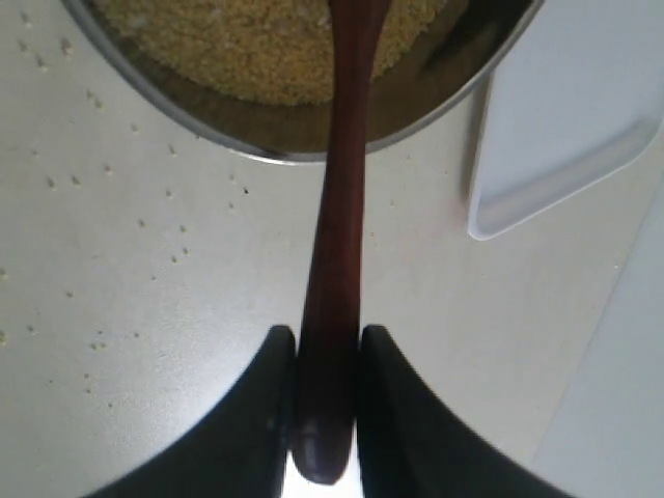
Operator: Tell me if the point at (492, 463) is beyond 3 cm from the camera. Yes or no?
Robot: yes
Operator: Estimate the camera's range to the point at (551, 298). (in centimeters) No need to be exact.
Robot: The distance between the lens and the point at (551, 298) is 50 cm.
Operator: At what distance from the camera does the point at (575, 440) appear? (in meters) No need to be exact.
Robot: The camera sees the point at (575, 440) at a depth of 0.78 m.
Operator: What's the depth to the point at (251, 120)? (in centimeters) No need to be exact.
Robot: The point at (251, 120) lies at roughly 13 cm from the camera.
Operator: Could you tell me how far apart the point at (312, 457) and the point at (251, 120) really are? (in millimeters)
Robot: Measured point to point, the point at (312, 457) and the point at (251, 120) are 80 mm apart.
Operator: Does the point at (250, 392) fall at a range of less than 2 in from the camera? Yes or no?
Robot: no
